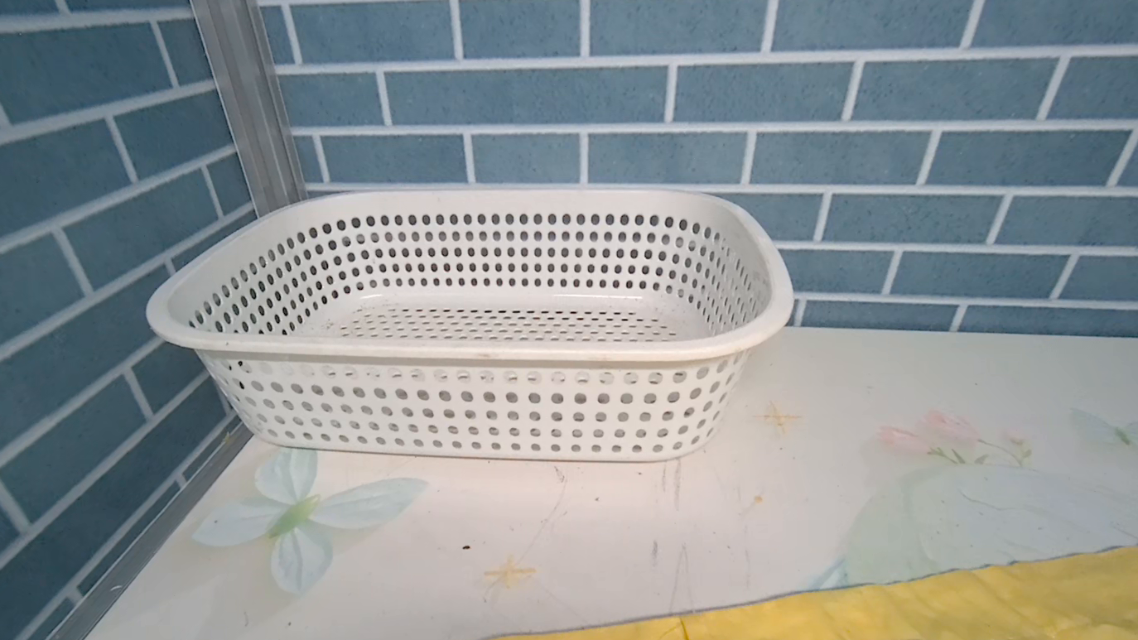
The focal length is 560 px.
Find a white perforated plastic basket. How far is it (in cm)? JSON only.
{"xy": [479, 321], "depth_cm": 44.1}
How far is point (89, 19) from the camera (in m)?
0.314
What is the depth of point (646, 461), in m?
0.315
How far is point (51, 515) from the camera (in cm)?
30.2
